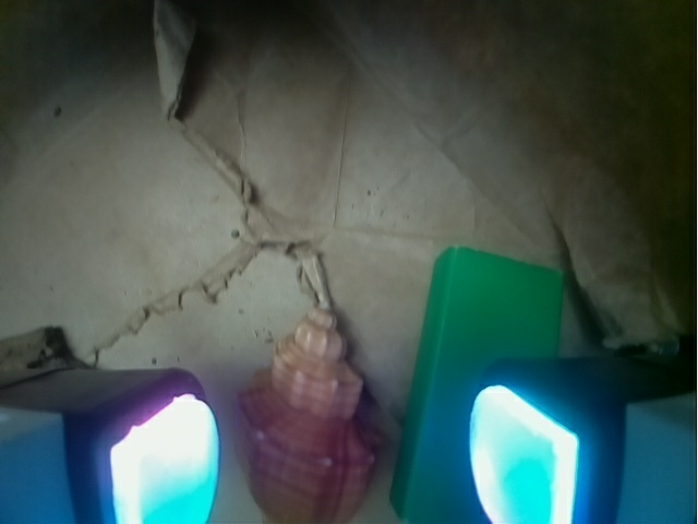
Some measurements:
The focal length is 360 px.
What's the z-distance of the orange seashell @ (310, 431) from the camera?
7.6 centimetres
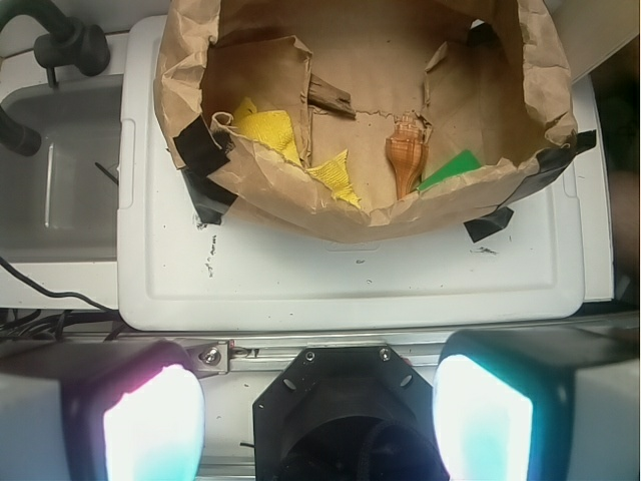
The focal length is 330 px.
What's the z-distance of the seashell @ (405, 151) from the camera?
27.6 centimetres
